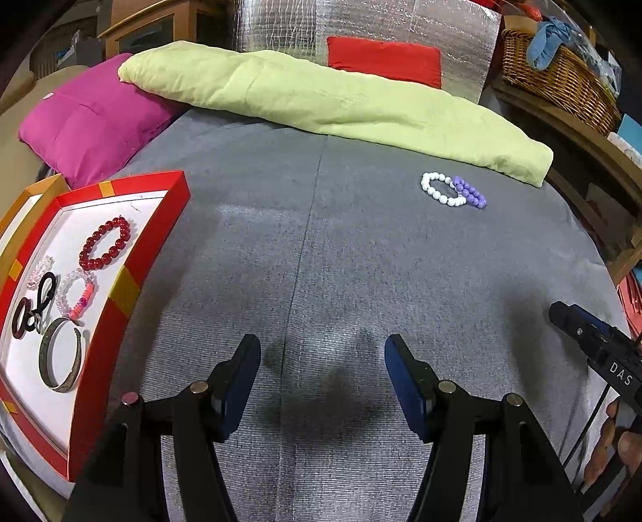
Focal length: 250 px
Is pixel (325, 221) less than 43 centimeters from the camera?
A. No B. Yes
B

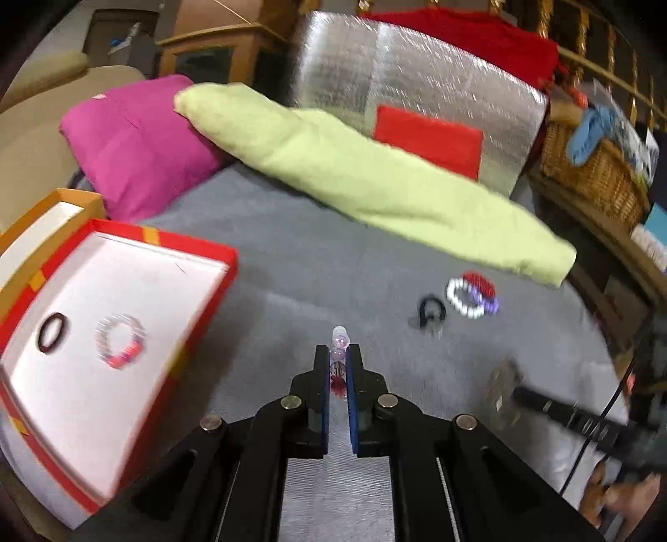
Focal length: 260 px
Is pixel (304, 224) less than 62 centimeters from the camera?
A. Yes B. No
A

